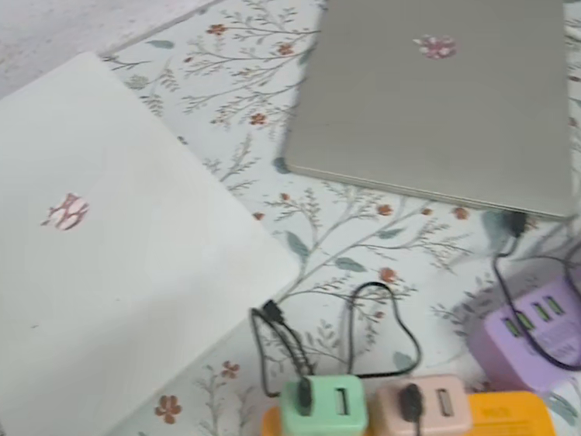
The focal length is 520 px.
Query: Of pixel x=91, y=165 and pixel x=112, y=292, which sits deeper in the scene?
Result: Pixel x=91, y=165.
Query: Need depth of pixel x=79, y=249 from the camera. Use meters.
Result: Approximately 0.363 m.
Query: Range to pixel x=363, y=408, in meters?
Result: Approximately 0.250 m.
Query: Which one is more in the foreground, pixel x=462, y=117 or pixel x=9, y=351?
Result: Pixel x=9, y=351.
Query: What depth would a depth sensor at the camera report for pixel x=511, y=223, in meters?
Result: Approximately 0.388 m.
